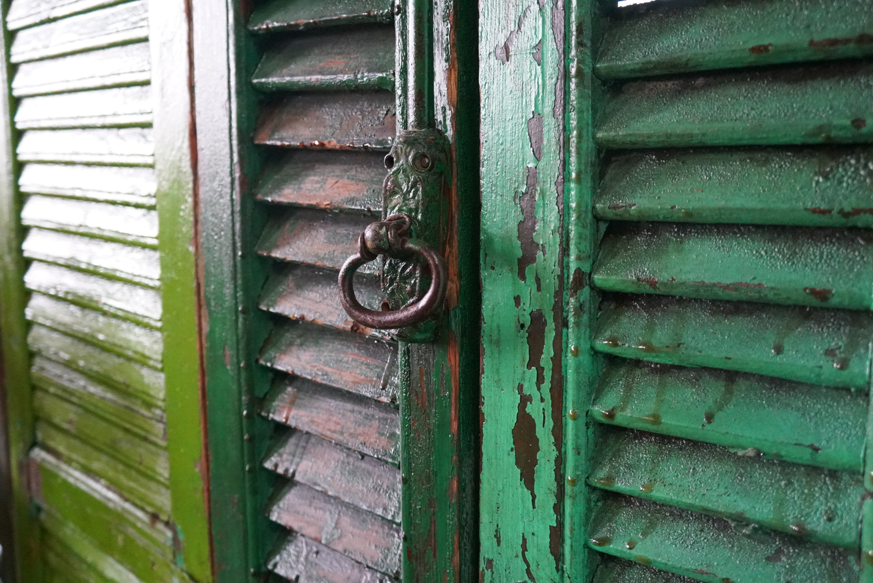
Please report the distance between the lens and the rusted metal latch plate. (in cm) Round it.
69 cm
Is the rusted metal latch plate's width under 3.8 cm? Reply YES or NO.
NO
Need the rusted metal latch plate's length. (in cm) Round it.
14 cm
